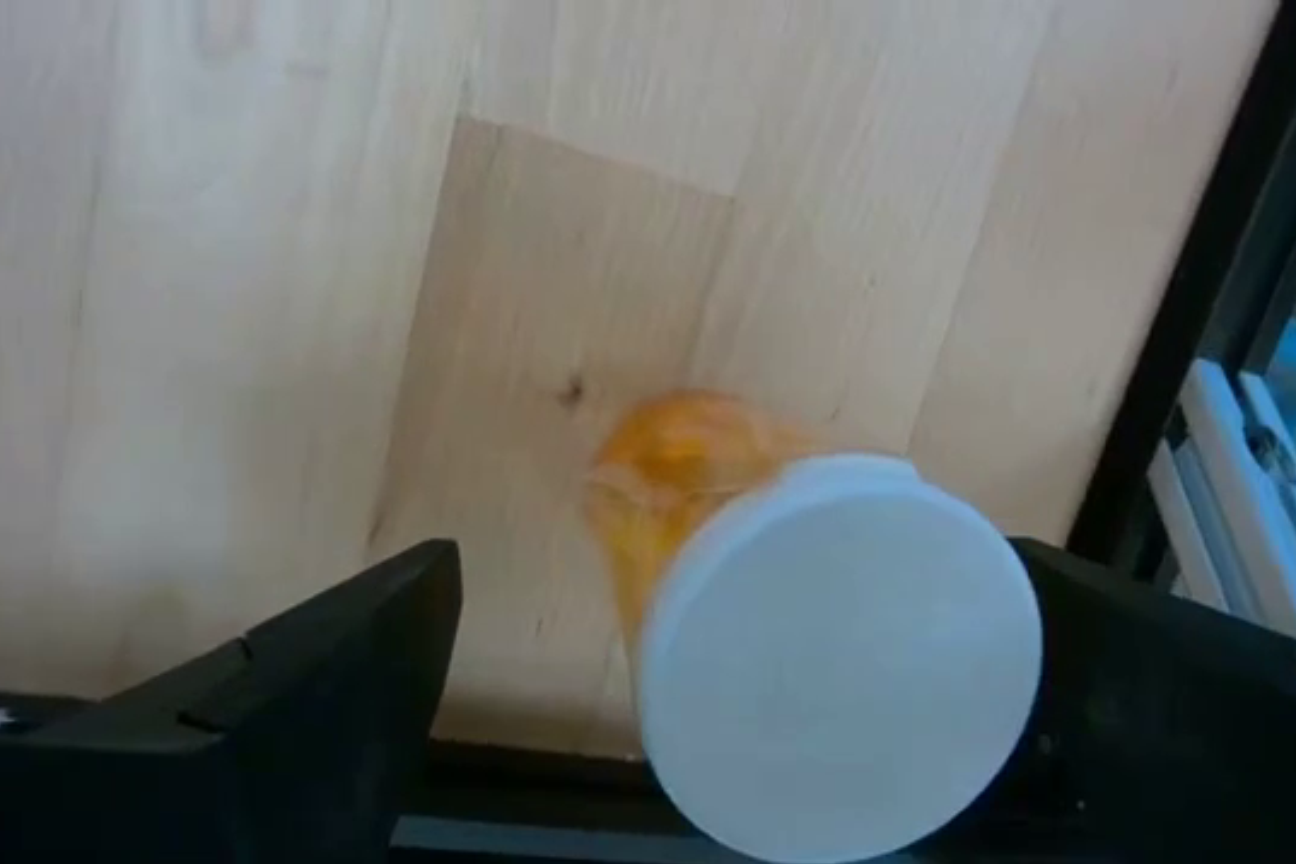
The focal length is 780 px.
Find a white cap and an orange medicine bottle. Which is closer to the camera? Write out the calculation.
White cap: at (838, 652), depth ~ 8.4 cm
Orange medicine bottle: at (679, 483), depth ~ 12.1 cm
Depths: 8.4 < 12.1
Closer to the camera: white cap
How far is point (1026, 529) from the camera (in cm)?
16.8
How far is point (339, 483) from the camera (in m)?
0.133
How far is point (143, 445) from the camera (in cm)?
12.5
